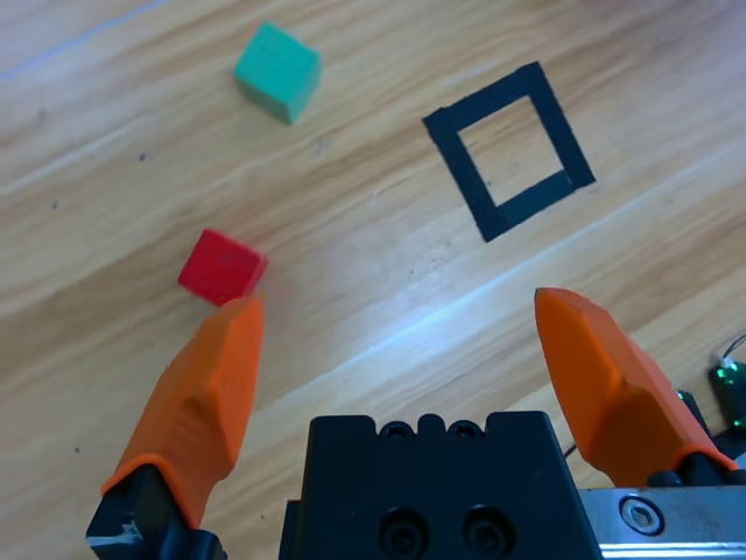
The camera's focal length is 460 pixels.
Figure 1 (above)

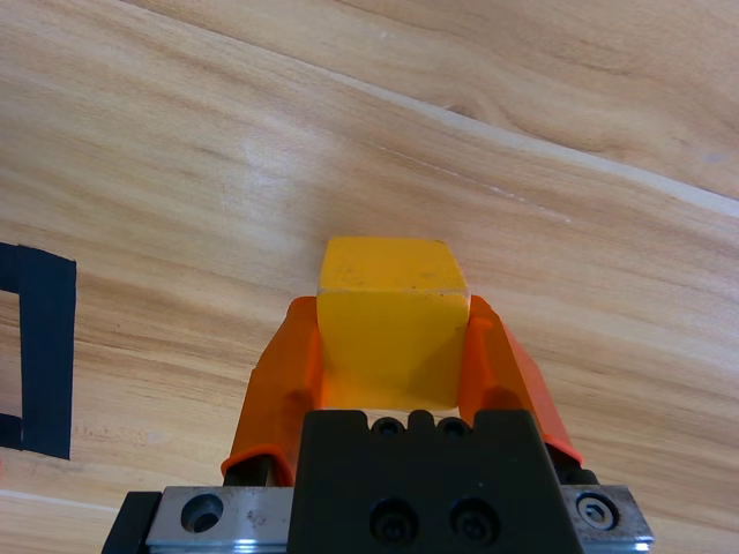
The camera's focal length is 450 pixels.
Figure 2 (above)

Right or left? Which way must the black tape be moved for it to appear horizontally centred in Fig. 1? left
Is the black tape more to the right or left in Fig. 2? left
